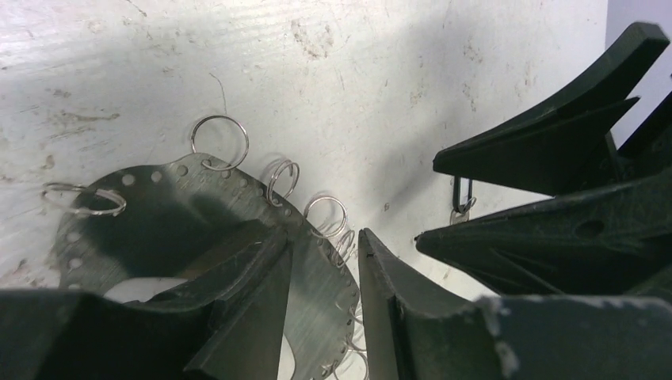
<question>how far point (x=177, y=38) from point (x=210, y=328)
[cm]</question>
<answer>11.7 cm.</answer>
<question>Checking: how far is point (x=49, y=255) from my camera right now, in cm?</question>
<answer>11.6 cm.</answer>
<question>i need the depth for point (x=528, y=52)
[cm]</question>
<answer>32.6 cm.</answer>
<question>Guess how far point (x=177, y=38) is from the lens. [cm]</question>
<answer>13.0 cm.</answer>
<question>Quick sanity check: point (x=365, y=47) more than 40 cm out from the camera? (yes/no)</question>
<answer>No.</answer>
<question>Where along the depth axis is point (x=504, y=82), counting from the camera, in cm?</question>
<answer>30.5 cm.</answer>
